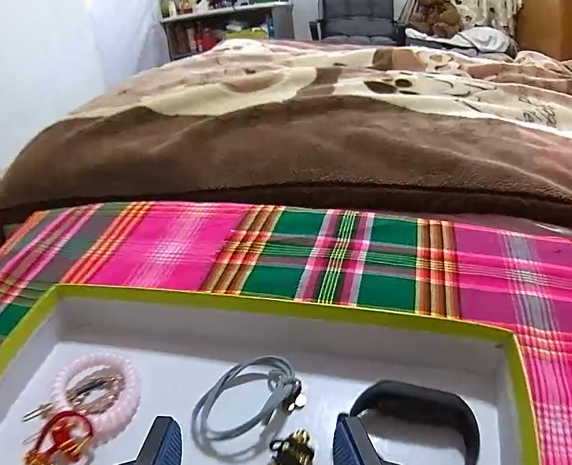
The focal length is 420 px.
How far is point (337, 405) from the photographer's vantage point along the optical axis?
0.630ft

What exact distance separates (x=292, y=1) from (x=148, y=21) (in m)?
0.95

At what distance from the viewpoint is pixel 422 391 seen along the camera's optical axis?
17.4 centimetres

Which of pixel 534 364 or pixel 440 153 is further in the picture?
pixel 440 153

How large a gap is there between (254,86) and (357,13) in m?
1.87

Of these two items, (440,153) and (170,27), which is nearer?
(440,153)

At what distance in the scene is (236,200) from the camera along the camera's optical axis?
655mm

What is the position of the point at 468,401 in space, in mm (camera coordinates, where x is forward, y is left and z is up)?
(187, -95, -81)

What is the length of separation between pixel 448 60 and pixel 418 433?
4.275ft

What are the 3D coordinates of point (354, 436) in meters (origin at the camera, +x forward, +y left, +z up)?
(0.097, -0.018, -0.051)

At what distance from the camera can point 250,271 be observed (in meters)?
0.29

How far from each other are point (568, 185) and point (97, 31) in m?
2.10

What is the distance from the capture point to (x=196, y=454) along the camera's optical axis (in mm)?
171

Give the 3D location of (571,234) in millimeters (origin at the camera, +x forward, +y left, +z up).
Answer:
(523, -425, 21)

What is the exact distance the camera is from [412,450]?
0.547 ft

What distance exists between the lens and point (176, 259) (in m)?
0.31

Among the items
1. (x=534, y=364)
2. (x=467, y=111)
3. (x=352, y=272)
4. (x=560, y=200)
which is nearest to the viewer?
(x=534, y=364)

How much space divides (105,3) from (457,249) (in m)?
2.25

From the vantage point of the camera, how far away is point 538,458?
4.93 inches

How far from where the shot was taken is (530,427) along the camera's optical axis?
0.14 metres

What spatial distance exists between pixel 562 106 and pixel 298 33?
2107 millimetres

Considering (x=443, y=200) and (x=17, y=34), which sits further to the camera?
(x=17, y=34)

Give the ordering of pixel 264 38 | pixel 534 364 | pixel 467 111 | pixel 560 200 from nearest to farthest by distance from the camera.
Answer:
pixel 534 364, pixel 560 200, pixel 467 111, pixel 264 38
